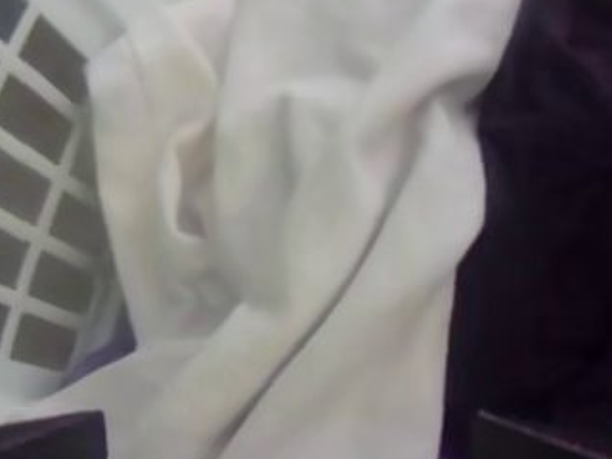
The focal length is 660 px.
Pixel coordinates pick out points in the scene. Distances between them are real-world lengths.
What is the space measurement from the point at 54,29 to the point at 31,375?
10.9 cm

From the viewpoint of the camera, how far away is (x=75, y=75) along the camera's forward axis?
0.636 feet

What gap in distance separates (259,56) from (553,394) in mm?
138

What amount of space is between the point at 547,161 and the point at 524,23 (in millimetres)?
43

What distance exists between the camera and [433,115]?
15.8cm

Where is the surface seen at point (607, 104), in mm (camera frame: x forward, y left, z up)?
(178, -89, 38)

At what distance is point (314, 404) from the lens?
0.143m

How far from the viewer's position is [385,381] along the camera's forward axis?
5.87 inches

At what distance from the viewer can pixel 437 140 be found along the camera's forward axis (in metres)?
0.155

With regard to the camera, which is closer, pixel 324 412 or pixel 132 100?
pixel 324 412

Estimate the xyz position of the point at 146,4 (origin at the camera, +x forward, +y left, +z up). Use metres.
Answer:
(0.213, 0.054, 0.078)

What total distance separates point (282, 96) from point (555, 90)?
0.081 meters

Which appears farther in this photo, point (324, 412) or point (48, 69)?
point (48, 69)

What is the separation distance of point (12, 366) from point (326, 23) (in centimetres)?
14.3

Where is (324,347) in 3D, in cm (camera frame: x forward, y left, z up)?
(14.4, -0.4, -2.6)

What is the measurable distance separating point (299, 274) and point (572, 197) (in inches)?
3.69

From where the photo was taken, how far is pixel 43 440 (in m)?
0.084

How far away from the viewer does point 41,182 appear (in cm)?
18.9

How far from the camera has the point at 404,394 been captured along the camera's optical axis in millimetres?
150

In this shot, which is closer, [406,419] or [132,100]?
[406,419]

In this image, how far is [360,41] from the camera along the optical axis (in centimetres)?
18.5
